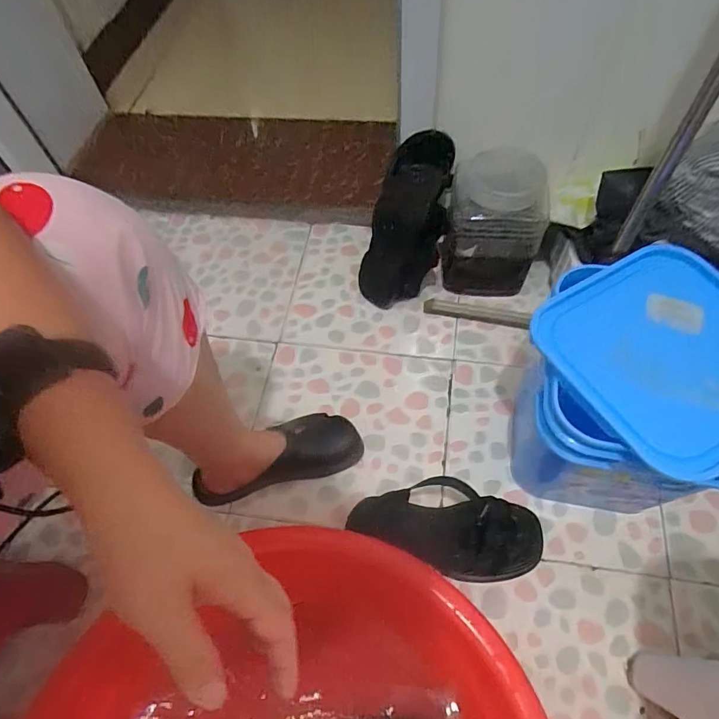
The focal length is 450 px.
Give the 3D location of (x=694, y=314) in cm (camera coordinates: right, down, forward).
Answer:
(36.2, -4.6, 49.7)

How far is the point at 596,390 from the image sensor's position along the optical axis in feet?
1.50

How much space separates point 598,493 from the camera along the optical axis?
1.848ft

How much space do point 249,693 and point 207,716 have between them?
0.159 ft

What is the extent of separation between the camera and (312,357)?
80.0 centimetres

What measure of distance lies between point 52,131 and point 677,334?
134.5 cm

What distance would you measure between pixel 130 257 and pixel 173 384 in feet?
0.38

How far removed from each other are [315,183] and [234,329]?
0.36 metres

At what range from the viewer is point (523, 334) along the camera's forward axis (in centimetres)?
79.0

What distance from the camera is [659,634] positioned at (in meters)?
0.53

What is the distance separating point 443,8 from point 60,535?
0.82m

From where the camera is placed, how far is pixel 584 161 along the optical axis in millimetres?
792

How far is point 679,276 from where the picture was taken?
51.9cm

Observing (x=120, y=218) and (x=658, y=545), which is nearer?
(x=120, y=218)

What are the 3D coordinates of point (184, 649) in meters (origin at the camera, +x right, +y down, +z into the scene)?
(-0.081, 0.134, 0.196)

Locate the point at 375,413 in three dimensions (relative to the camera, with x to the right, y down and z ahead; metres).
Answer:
(0.026, 0.090, 0.732)

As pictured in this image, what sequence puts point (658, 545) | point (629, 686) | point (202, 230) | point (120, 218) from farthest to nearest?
1. point (202, 230)
2. point (658, 545)
3. point (629, 686)
4. point (120, 218)

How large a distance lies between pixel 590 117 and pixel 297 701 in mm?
895

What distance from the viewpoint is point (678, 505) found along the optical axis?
616 millimetres

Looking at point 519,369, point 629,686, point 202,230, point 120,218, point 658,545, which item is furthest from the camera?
point 202,230

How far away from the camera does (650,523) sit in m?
0.61

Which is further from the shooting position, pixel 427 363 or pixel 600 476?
pixel 427 363

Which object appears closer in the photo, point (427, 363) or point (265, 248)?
point (427, 363)
